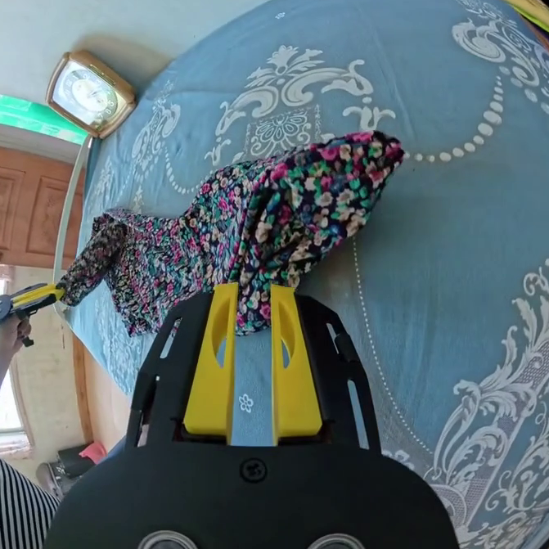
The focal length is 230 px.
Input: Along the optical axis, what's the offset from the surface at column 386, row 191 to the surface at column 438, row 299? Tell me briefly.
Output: -26 millimeters.
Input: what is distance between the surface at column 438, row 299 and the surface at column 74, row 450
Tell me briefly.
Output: Just about 3784 millimeters.
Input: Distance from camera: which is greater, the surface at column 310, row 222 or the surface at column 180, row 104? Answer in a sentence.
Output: The surface at column 180, row 104 is the farther one.
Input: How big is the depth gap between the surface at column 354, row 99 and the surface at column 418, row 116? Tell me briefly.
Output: Estimated 30 millimeters.
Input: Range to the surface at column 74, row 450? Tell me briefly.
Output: About 1632 millimeters from the camera.
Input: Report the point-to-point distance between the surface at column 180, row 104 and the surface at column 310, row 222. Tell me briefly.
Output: ~397 millimeters
